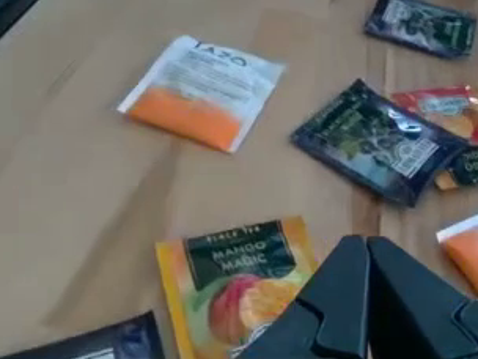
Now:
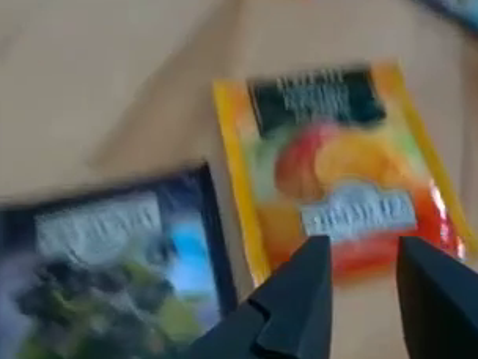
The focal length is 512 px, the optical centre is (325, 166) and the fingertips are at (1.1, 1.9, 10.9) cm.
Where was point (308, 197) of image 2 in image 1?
[235, 339]
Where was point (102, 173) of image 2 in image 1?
[60, 330]
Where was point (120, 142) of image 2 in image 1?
[74, 301]
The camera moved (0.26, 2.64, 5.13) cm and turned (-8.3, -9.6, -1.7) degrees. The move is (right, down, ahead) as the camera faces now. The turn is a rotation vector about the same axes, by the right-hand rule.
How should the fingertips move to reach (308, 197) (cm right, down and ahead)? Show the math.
In image 1: (235, 339)
Lens distortion: small
With the camera's turn undone = (235, 339) rotated by (8.3, 9.6, 1.7) degrees = (320, 256)
Shift in y = 256 - 197 = 59 px
Pixels from centre = 256 - 166 = 90 px
Depth = (focal length × move down - pixels from centre × move ahead) / shift = (512 × 2.64 - 90 × 5.13) / 59 = (1351.68 - 461.7) / 59 = 889.98 / 59 = 15.1 cm
Right of the camera = (x - centre x) × depth / focal length = (308 - 325) × 15.1 / 512 = -0.5 cm
Down from the camera = (y - centre y) × depth / focal length = (197 - 166) × 15.1 / 512 = 0.9 cm
Offset = (right, down, depth) - fingertips = (-0.5, 0.9, 15.1) - (1.1, 1.9, 10.9) = (-1.6, -1.0, 4.2) cm
Is that point where the fingertips would close? no
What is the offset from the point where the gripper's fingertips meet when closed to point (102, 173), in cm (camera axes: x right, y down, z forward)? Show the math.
In image 1: (60, 330)
Lens distortion: small
With the camera's turn undone = (60, 330) rotated by (8.3, 9.6, 1.7) degrees = (164, 237)
Shift in y = 237 - 173 = 64 px
Pixels from centre = 237 - 166 = 71 px
Depth = (focal length × move down - pixels from centre × move ahead) / shift = (512 × 2.64 - 71 × 5.13) / 64 = (1351.68 - 364.23) / 64 = 987.45 / 64 = 15.4 cm
Right of the camera = (x - centre x) × depth / focal length = (102 - 325) × 15.4 / 512 = -6.7 cm
Down from the camera = (y - centre y) × depth / focal length = (173 - 166) × 15.4 / 512 = 0.2 cm
Offset = (right, down, depth) - fingertips = (-6.7, 0.2, 15.4) - (1.1, 1.9, 10.9) = (-7.8, -1.7, 4.5) cm
Is that point where the fingertips would close? no
